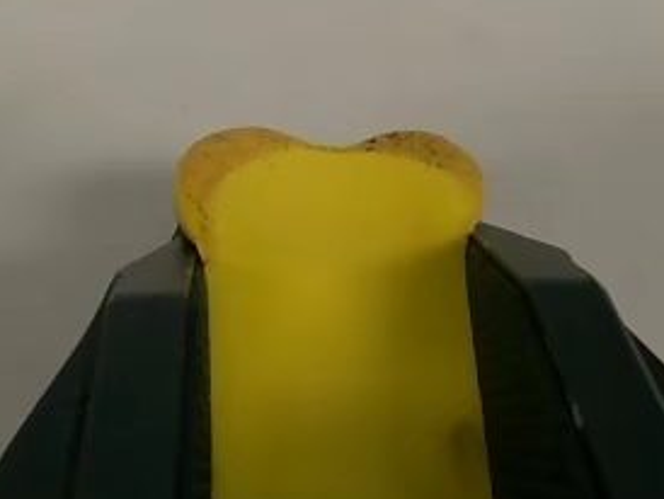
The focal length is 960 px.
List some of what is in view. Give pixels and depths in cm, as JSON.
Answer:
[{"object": "yellow eraser", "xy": [338, 398], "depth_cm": 9.0}]

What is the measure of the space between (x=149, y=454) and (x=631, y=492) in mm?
32

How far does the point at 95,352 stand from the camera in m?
0.077

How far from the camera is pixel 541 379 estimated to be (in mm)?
75

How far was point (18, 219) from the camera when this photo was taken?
115 mm

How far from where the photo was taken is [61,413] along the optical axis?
0.234 feet

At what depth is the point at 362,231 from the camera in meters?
0.097

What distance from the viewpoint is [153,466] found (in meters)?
0.064

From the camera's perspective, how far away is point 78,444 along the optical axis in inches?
2.68

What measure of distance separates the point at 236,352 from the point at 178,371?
0.054ft

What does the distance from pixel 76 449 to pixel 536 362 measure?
0.117 ft

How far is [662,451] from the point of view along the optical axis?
0.223 ft

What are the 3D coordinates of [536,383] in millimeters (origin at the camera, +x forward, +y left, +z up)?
(76, -16, -10)

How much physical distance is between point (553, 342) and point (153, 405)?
1.21 inches

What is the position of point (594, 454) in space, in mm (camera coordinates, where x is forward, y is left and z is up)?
(66, -17, -13)
